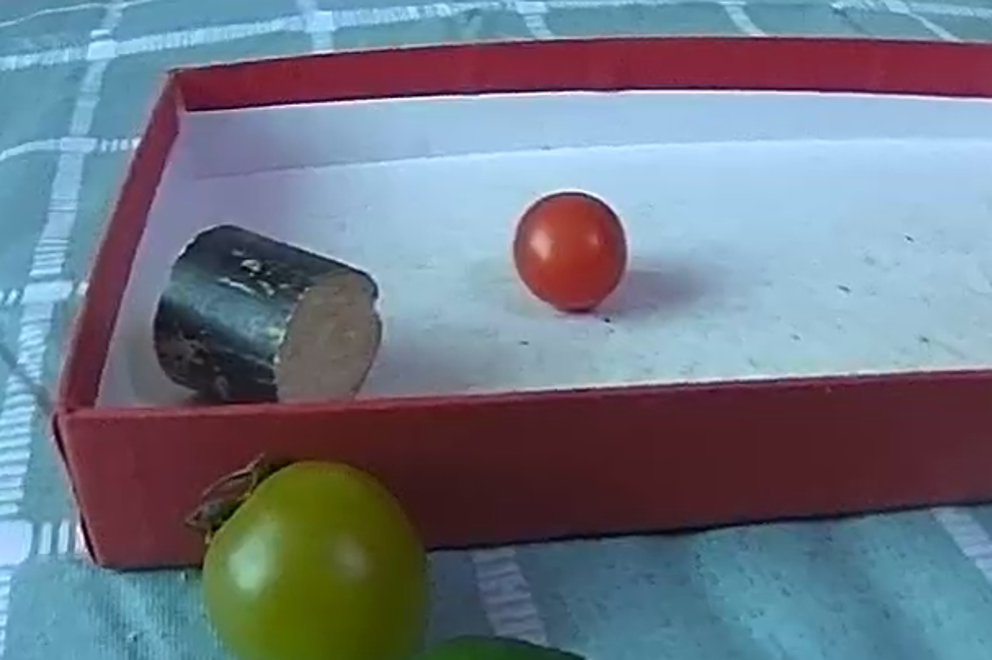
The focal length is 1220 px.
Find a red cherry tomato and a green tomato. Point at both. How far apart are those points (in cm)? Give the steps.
Red cherry tomato: pixel (572, 252), depth ≈ 26.9 cm
Green tomato: pixel (317, 575), depth ≈ 17.1 cm
Offset in the image plane ≈ 7.6 cm
Depth offset = 26.9 − 17.1 = 9.8 cm
Distance = √(offset in the image plane² + depth offset²) = √(7.6² + 9.8²) = 12.4 cm
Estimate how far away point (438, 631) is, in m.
0.199
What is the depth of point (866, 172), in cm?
35.0
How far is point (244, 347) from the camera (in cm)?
22.4
